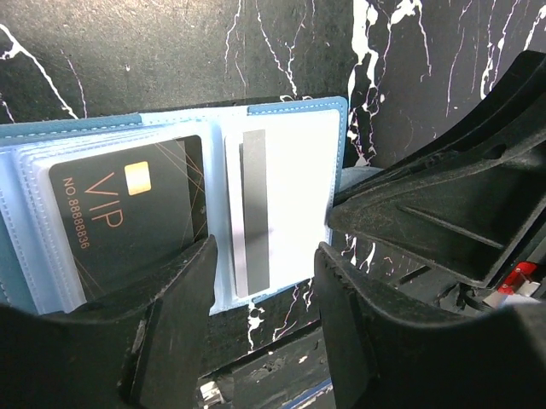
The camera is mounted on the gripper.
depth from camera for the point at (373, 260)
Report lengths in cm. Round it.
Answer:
Approx. 24 centimeters
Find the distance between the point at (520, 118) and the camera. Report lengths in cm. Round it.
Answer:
Approx. 13 centimeters
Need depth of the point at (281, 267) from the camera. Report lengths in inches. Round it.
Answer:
Approx. 7 inches
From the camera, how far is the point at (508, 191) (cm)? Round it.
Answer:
Approx. 14 centimeters
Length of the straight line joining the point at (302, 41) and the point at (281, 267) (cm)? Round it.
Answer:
Approx. 11 centimeters
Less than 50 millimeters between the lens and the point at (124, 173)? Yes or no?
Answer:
No
